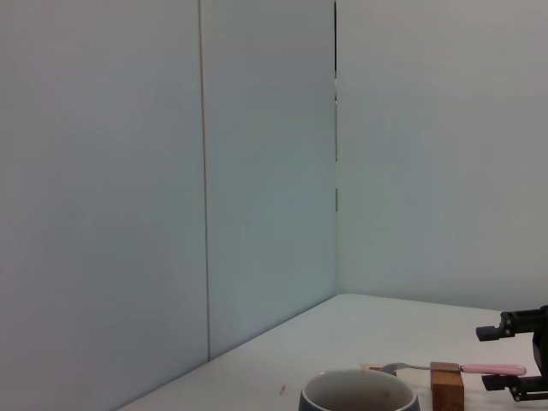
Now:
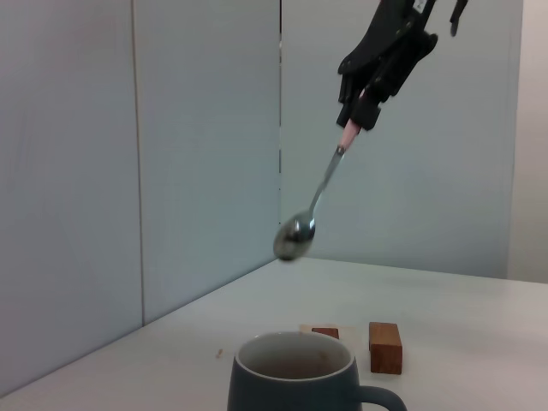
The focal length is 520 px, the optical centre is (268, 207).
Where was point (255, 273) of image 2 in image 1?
[314, 310]
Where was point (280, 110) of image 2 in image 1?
[336, 151]
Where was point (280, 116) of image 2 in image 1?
[336, 157]
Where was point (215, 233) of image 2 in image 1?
[275, 271]
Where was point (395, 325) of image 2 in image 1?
[456, 365]
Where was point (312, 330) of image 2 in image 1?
[371, 369]
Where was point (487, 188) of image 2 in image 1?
out of view
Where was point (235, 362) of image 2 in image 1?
[302, 397]
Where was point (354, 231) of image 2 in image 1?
[413, 269]
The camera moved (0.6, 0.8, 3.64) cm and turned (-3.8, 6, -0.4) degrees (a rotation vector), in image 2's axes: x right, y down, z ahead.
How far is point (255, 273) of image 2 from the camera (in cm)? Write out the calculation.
In image 1: (314, 310)
Lens distortion: small
Without the rotation = (314, 310) rotated by (3.8, -6, 0.4) degrees = (259, 274)
Parallax in x = 259 - 255 = 4 px, too small to triangulate
Depth ≈ 93.4 cm
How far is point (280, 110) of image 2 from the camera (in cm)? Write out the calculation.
In image 1: (336, 151)
Lens distortion: small
Without the rotation = (336, 151) rotated by (3.8, -6, 0.4) degrees = (282, 117)
Parallax in y = 117 - 110 = 7 px, too small to triangulate
Depth ≈ 104.8 cm
